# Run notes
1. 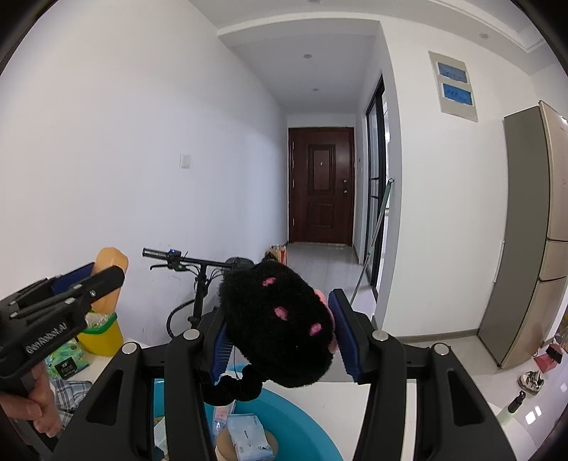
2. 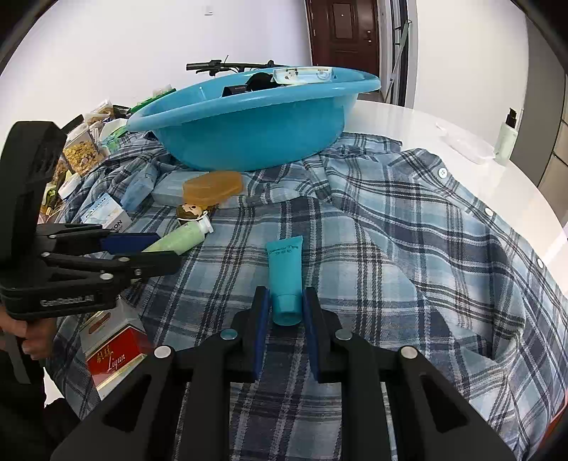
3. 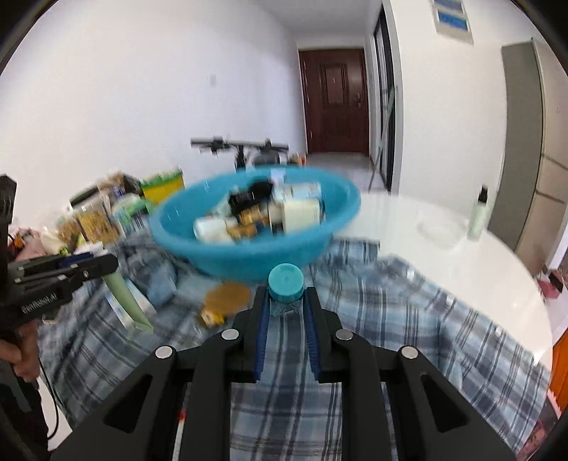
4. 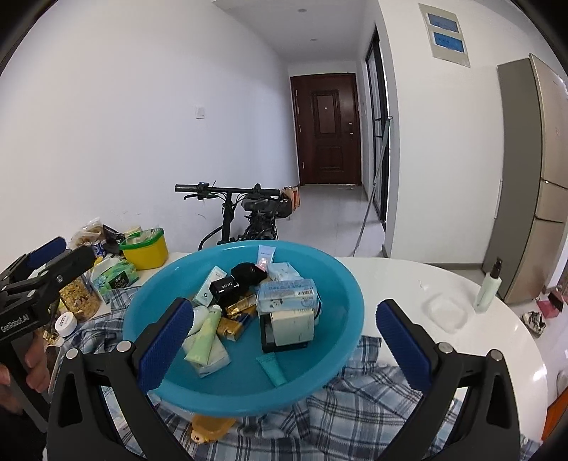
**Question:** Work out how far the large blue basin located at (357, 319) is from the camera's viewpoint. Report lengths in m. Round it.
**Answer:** 0.2 metres

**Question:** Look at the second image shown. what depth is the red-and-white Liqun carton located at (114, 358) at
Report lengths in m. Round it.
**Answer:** 0.1 metres

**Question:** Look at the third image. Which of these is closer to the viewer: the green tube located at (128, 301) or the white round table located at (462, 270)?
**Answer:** the green tube

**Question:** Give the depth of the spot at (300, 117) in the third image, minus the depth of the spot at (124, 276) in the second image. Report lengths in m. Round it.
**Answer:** 3.2 metres

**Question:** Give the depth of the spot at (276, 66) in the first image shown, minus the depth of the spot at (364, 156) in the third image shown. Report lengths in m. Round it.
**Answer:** -1.7 metres

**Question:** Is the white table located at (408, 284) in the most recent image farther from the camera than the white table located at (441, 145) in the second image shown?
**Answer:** yes

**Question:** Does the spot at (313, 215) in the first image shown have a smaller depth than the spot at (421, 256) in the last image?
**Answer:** no

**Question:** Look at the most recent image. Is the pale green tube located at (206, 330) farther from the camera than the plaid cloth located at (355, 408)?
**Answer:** yes

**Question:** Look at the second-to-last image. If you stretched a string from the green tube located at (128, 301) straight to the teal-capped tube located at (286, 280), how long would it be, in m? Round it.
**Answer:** 0.2 metres

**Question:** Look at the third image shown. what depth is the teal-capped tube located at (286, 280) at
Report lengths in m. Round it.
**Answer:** 0.1 metres

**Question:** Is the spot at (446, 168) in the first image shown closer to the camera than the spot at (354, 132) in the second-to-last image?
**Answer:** yes

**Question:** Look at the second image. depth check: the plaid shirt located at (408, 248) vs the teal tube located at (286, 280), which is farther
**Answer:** the plaid shirt

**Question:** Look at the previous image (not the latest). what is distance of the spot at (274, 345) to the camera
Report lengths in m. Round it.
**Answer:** 0.2 metres

